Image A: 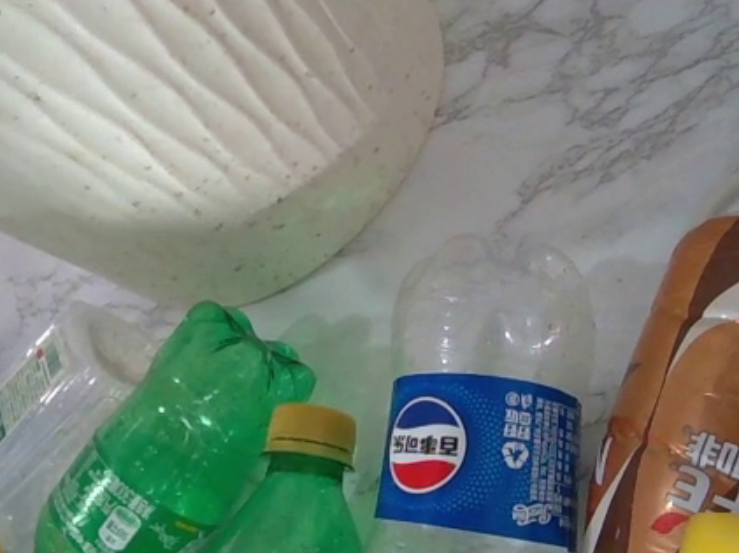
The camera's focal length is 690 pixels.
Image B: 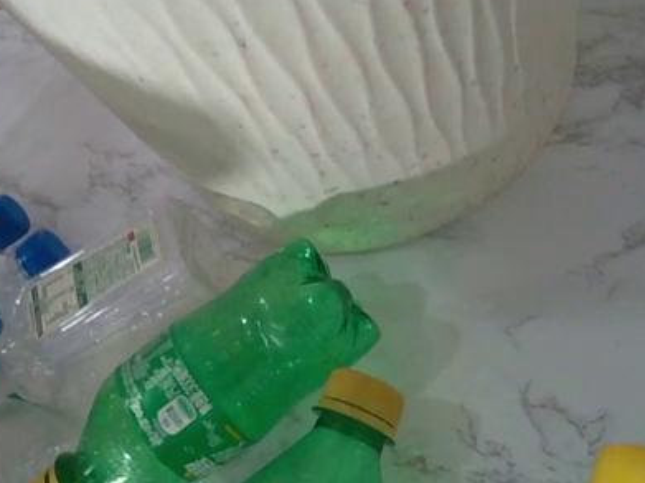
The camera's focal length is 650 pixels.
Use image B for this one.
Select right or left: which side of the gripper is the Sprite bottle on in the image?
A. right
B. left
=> B
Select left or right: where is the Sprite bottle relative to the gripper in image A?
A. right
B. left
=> B
